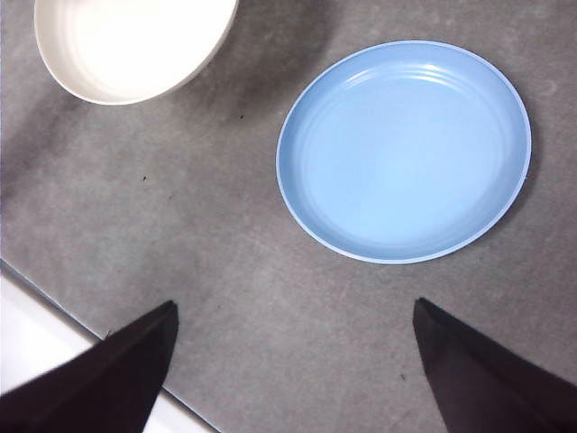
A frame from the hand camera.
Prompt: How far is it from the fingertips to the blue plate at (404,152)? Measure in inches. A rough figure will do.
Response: 10 inches

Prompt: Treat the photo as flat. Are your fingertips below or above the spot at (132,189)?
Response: below

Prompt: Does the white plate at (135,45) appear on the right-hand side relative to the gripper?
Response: no

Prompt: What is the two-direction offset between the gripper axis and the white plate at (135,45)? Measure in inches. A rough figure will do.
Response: 6 inches to the left; 3 inches up

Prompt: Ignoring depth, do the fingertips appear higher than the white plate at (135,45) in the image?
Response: no

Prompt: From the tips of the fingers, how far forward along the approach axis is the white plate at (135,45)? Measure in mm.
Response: 308 millimeters

